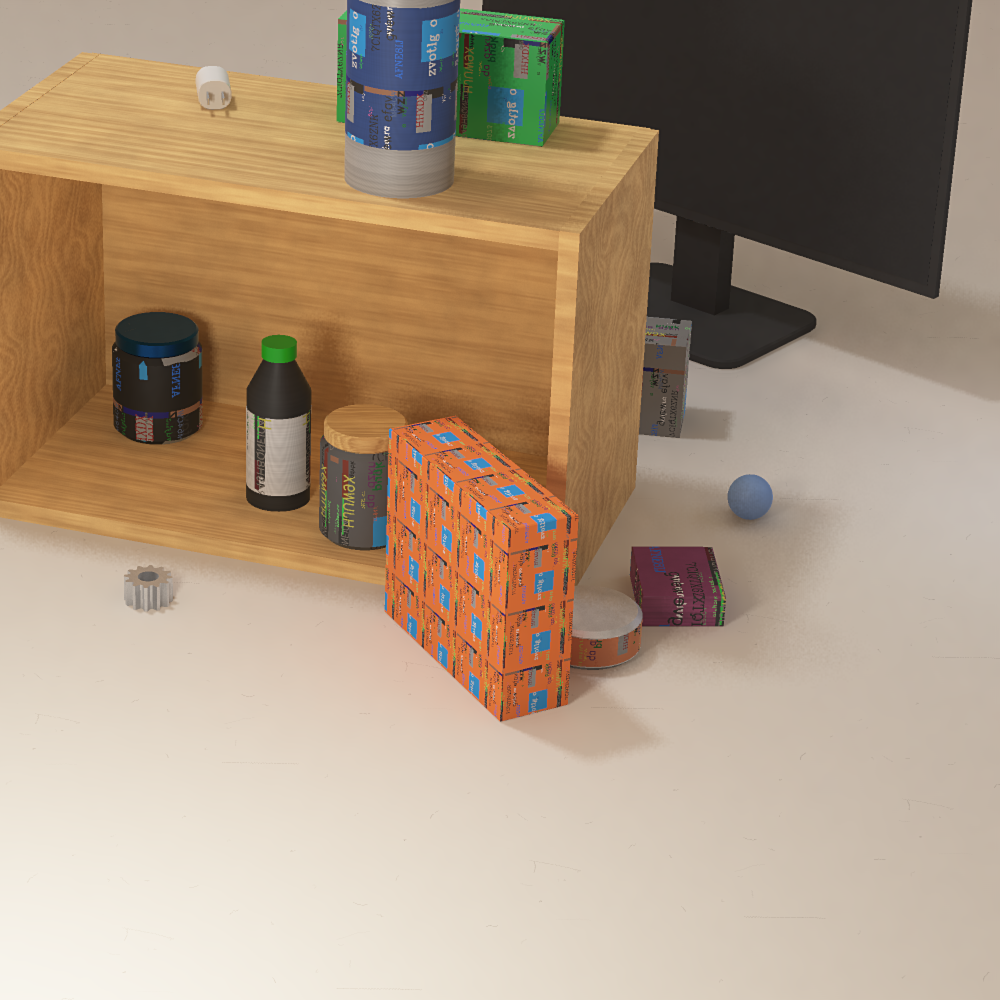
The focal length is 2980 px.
Guess how far the box near (480, 566) is from the lens. Report lengths in cm. Answer in a sentence.
=> The depth is 227 cm.
What's the camera depth reading for the bottle near (278, 429) (cm)? Answer in a sentence.
=> I'd say 252 cm.
In this picture, how far from the camera is the jar near (157, 378) (cm)? Tell me briefly.
=> Depth: 263 cm.
